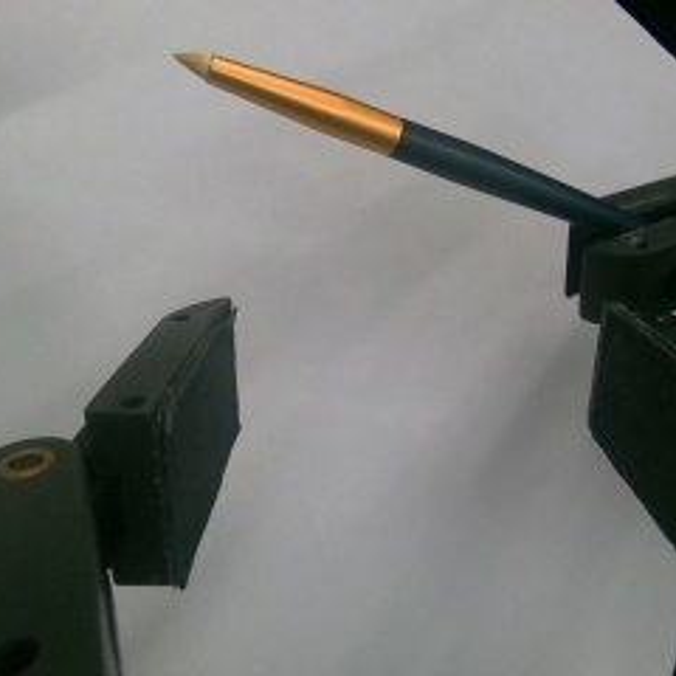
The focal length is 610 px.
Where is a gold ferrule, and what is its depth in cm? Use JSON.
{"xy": [345, 119], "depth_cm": 10.6}
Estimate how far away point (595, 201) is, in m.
0.14
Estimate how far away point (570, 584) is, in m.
0.20
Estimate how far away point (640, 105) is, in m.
0.37
